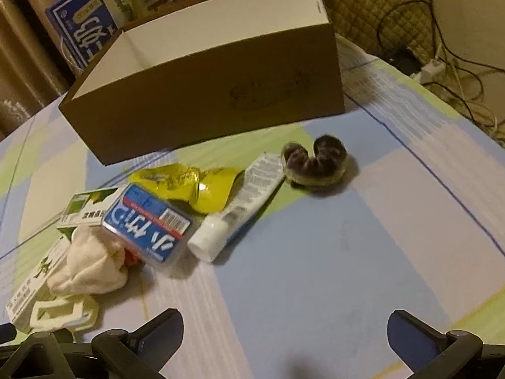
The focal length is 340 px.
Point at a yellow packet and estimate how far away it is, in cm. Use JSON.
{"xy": [195, 184], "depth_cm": 31.8}
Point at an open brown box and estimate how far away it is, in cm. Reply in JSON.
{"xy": [213, 99], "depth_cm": 35.3}
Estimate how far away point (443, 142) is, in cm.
31.7
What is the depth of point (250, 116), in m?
0.375
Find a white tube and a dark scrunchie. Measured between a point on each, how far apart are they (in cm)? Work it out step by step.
White tube: at (240, 203), depth: about 31.3 cm
Dark scrunchie: at (315, 158), depth: about 29.1 cm
Offset across the image: about 7.8 cm
Depth offset = 31.3 - 29.1 = 2.2 cm
Total distance = sqrt(offset across the image^2 + depth offset^2) = sqrt(7.8^2 + 2.2^2) = 8.1 cm
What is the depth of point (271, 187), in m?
0.325
